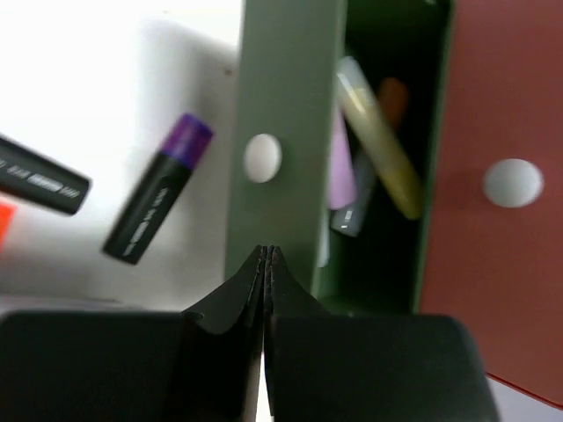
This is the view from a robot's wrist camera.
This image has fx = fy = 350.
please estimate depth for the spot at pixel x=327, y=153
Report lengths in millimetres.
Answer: Approximately 138 mm.
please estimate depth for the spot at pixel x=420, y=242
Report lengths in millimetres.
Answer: Approximately 188 mm.
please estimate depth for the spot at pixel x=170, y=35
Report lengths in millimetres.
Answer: Approximately 225 mm.
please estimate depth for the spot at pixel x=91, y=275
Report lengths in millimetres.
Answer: Approximately 213 mm.
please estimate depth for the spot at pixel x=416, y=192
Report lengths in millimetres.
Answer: Approximately 224 mm.
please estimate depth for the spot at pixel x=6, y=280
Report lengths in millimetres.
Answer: Approximately 185 mm.
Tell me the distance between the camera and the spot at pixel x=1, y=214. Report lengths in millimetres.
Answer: Approximately 169 mm.
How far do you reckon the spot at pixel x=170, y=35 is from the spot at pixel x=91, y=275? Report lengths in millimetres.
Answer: Approximately 163 mm.
